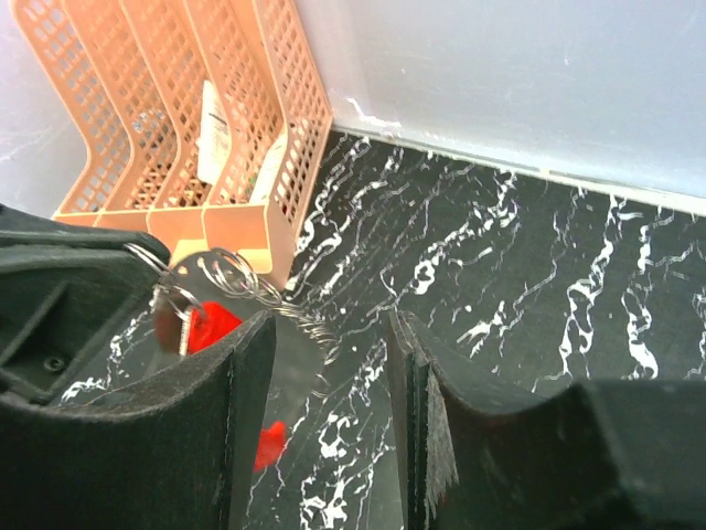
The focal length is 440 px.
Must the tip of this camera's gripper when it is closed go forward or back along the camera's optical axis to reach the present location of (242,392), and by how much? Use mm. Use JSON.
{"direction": "back", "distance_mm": 47}

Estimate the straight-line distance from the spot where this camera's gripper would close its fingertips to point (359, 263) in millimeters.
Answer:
369

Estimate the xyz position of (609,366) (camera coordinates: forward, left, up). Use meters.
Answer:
(0.384, -0.228, -0.086)

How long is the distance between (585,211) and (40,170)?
2.510 feet

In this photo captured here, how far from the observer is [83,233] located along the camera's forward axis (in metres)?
0.16

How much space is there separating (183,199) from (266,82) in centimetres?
21.4

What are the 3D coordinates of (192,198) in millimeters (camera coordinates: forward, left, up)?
(606, 226, 99)

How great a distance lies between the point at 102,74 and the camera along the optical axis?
55.4 cm

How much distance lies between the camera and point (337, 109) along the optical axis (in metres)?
0.67

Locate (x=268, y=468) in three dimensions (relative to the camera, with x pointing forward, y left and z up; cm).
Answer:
(41.3, 8.2, -19.1)

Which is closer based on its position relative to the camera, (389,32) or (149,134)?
(389,32)

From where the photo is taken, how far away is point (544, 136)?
0.51 metres

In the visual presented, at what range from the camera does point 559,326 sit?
415 mm

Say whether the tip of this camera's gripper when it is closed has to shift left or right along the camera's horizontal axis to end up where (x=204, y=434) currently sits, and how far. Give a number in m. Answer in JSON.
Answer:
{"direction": "left", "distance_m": 0.018}

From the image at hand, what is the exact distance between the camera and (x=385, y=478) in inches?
15.04

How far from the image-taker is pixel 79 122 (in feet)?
1.98

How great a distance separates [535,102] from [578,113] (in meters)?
0.05

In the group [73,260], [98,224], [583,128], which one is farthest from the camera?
[98,224]

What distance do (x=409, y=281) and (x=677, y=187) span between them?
0.30 metres

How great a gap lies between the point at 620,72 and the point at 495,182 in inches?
6.55

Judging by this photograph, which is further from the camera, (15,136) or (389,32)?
(15,136)

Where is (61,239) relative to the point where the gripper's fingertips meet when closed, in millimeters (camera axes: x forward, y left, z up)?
(8, 99, 28)

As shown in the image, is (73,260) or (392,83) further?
(392,83)

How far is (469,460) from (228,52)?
603mm

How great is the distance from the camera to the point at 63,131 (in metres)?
0.67

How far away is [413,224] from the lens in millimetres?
527

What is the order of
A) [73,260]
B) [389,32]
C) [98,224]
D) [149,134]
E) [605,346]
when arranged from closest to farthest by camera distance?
1. [73,260]
2. [605,346]
3. [389,32]
4. [98,224]
5. [149,134]
